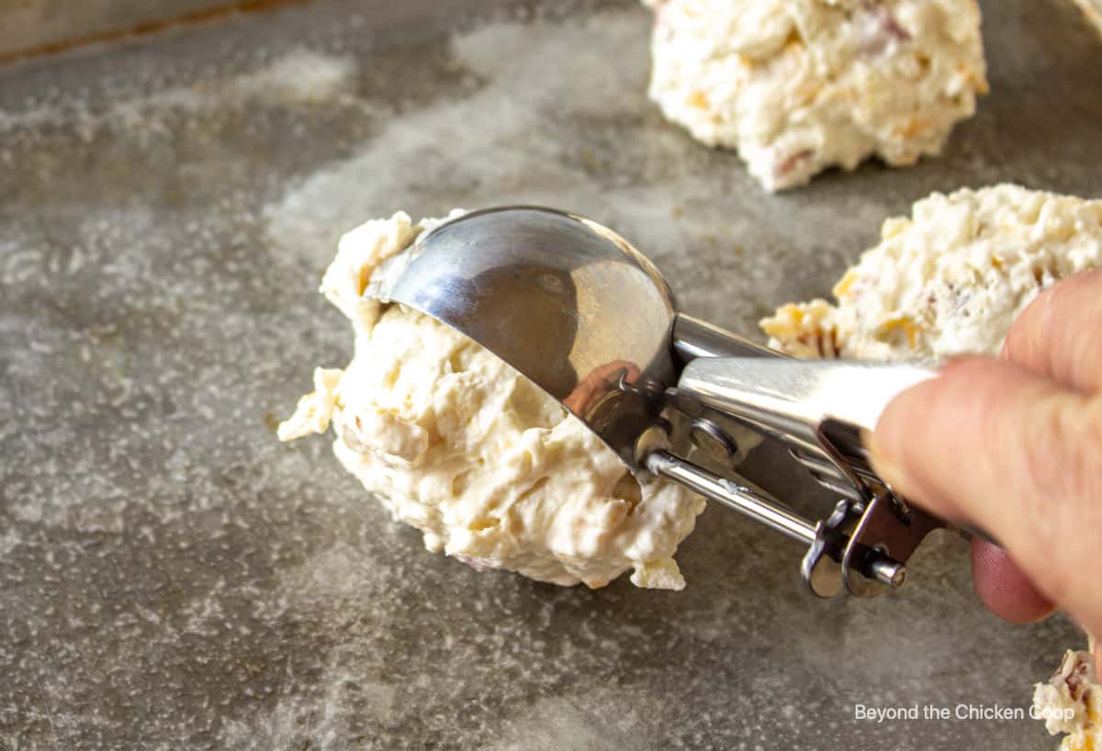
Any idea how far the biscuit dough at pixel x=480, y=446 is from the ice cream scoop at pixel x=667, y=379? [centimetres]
3.1
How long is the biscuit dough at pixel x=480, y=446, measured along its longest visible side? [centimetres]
7.2
